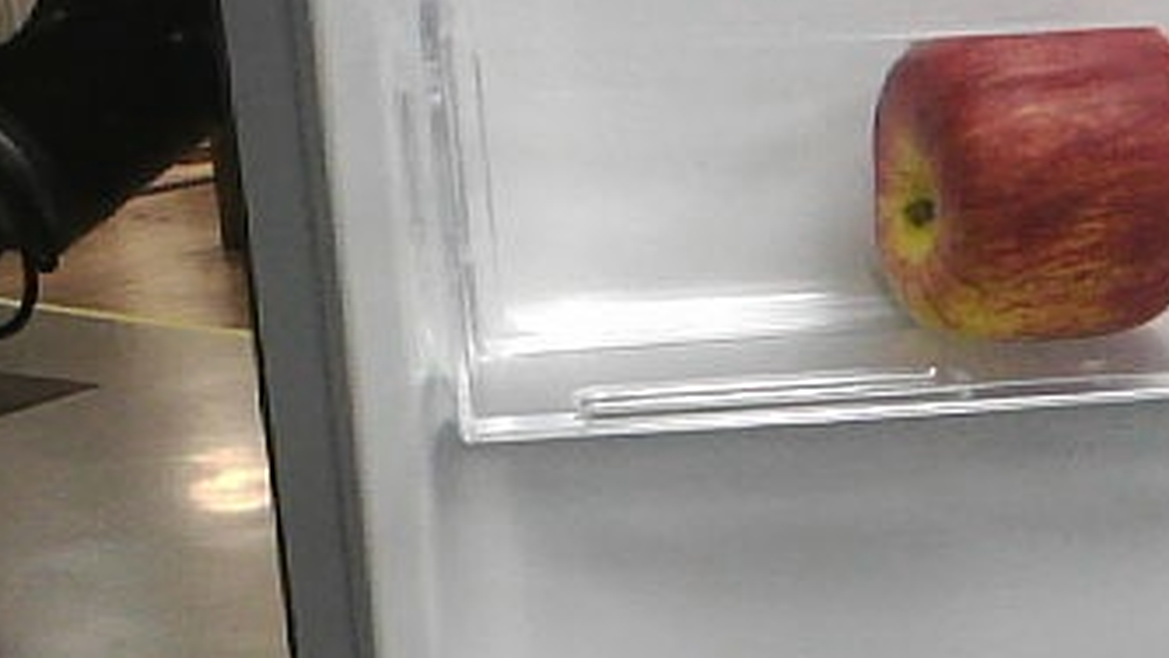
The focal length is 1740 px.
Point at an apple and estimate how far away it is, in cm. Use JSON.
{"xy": [1044, 162], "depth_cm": 36.7}
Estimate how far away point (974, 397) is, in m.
0.366
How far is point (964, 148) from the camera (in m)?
0.371
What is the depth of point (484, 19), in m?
0.386
